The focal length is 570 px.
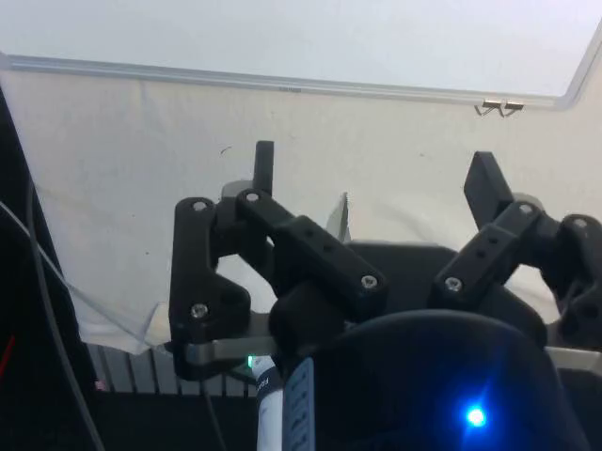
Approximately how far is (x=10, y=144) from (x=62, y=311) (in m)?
0.304

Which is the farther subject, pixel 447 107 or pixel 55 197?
pixel 55 197

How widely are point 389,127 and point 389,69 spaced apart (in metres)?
0.072

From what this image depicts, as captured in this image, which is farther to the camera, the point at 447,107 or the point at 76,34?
the point at 447,107

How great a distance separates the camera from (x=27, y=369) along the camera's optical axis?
998mm

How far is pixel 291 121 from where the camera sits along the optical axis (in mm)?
621

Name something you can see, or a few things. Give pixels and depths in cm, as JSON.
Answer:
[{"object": "small metal clip", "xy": [499, 106], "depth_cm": 60.5}]

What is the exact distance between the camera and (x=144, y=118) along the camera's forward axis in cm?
62.3

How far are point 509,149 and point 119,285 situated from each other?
556 millimetres

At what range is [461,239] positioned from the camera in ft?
2.455

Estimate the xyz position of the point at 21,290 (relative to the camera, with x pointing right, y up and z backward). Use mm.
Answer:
(-427, -84, -876)

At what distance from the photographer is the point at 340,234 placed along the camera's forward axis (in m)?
0.752

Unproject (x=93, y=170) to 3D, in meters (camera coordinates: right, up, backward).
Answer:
(-0.246, 0.077, -0.677)

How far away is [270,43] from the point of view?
54.9 centimetres

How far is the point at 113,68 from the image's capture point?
1.872 feet

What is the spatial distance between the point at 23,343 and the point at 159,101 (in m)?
0.572

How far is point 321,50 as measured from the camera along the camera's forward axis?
1.817 ft

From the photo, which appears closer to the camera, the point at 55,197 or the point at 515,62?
the point at 515,62
